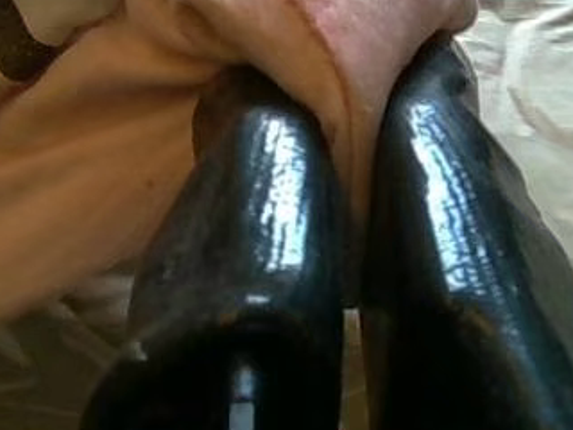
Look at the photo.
how far away is the spot at pixel (274, 88) from the camera in this shot
Use metres. Just the number.
Answer:
0.066
how much behind the spot at pixel (376, 167) is the spot at pixel (59, 68)
Use metres. Just the number.
Answer:
0.051
Say how far the spot at pixel (376, 167) is from the spot at pixel (418, 117). Use metres. Just the number.
Answer:
0.006
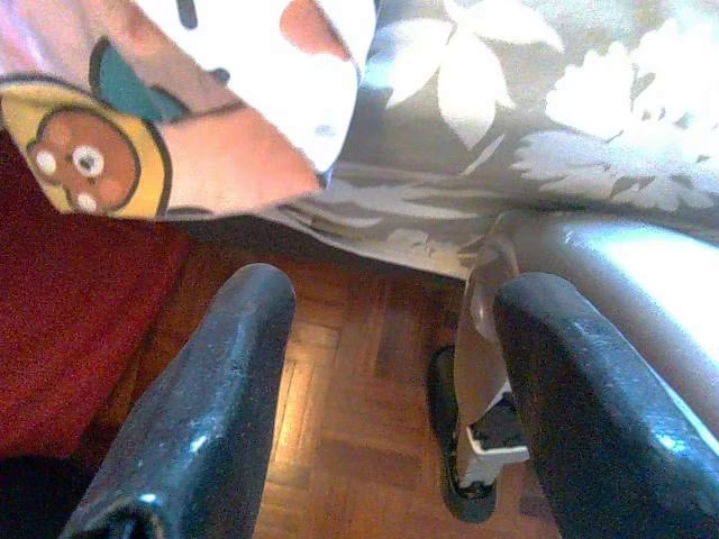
how far away is the parquet floor at pixel (338, 450) from the camera in this shot
Use metres. Just the number.
Answer:
0.571
how much behind the spot at pixel (69, 37) is the spot at pixel (388, 328)
Use metres. Just the number.
Answer:
0.427
Say how far the spot at pixel (69, 37) is from the parquet floor at pixel (338, 450). Use metres. Just the number.
Answer:
0.521
